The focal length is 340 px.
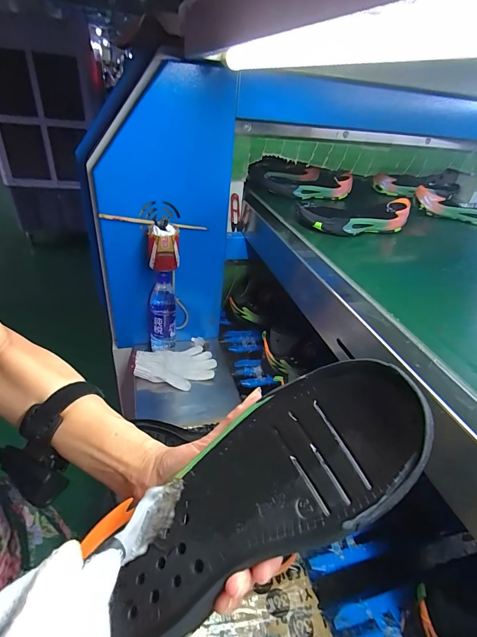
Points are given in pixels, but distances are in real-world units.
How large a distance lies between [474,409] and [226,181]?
68.2 centimetres

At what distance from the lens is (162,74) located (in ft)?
2.13

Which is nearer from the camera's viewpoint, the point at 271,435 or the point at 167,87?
the point at 271,435

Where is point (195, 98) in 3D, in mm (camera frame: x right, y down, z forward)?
(-86, -443, 676)

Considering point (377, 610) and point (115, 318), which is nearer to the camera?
point (377, 610)

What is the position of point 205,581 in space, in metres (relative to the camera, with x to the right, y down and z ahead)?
(-0.020, 0.163, 0.209)

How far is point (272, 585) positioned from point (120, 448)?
1.236 ft

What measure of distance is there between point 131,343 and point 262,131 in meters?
0.59

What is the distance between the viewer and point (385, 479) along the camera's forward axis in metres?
0.19

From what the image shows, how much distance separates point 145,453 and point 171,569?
0.09 m

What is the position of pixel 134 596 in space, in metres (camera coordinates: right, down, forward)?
(-0.070, 0.186, 0.225)

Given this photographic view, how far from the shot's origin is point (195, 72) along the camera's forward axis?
2.025 feet

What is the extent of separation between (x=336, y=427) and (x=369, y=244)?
526mm

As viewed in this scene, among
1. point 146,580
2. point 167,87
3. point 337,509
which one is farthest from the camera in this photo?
point 167,87

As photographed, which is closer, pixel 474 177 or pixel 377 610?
pixel 377 610

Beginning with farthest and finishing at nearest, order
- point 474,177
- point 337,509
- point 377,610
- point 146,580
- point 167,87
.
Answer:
point 474,177, point 167,87, point 377,610, point 146,580, point 337,509

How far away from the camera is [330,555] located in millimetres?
563

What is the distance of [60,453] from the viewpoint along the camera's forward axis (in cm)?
31.7

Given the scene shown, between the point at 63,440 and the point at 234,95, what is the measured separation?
25.19 inches

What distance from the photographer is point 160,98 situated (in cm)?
71.3

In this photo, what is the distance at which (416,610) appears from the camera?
45.8cm

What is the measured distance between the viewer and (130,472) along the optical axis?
0.931 feet

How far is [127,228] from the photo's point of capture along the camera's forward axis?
2.409 feet
